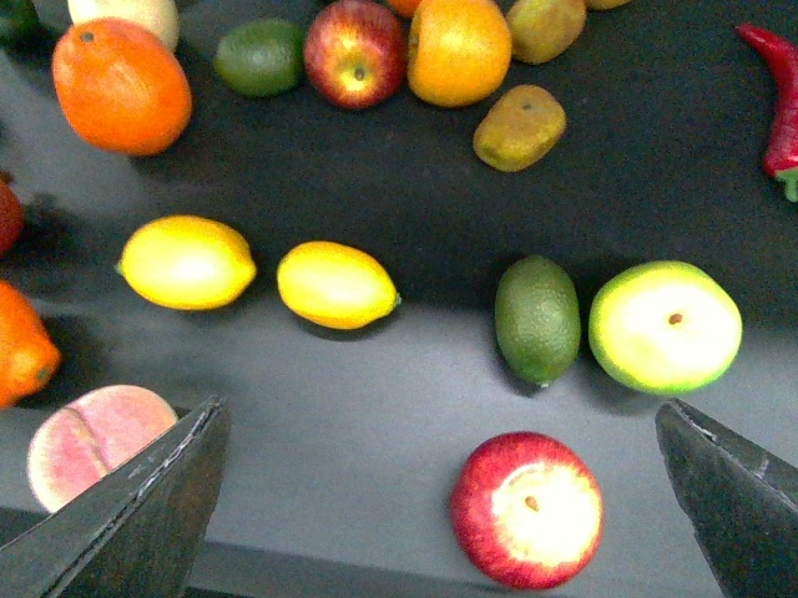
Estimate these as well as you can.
The lemon seen at (187, 262) measures 8.5 cm across.
The picture puts the red chili seen at (779, 55) at a depth of 39.6 cm.
In the real scene, the red chili seen at (779, 55) and the lemon seen at (187, 262) are separated by 48.1 cm, point to point.
The lemon seen at (187, 262) appears at a camera distance of 32.0 cm.
